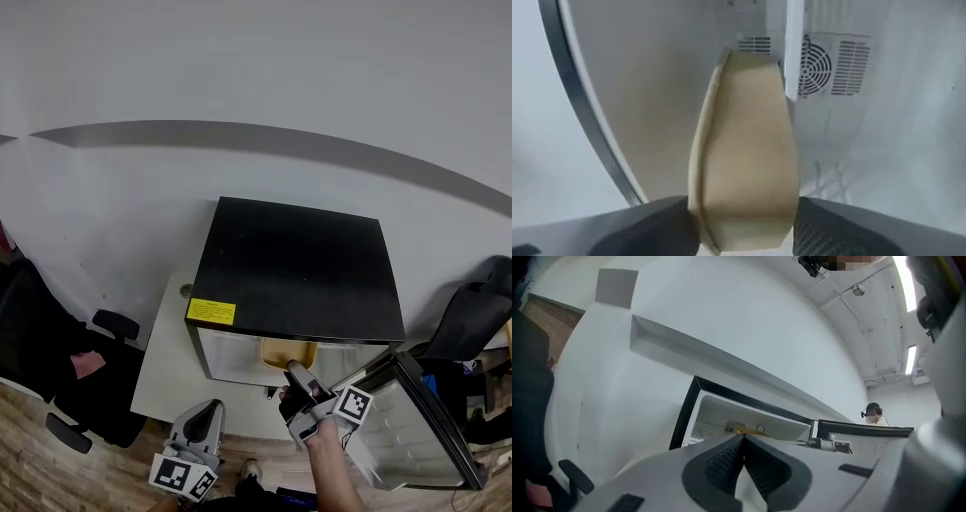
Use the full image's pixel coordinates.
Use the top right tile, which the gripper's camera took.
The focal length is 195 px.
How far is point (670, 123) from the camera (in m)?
0.188
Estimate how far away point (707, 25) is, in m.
0.253
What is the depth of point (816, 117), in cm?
33.2
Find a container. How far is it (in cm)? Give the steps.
Position in the image: (743, 157)
Edge pixels: (691, 152), (796, 152)
Size in pixels = 796 - 691 = 105 px
True size: about 5.2 cm
Distance from the camera = focal length * true size / size in pixels = 195 * 5.2 / 105 = 9.7 cm
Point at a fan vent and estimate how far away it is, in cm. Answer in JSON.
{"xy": [827, 65], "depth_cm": 28.3}
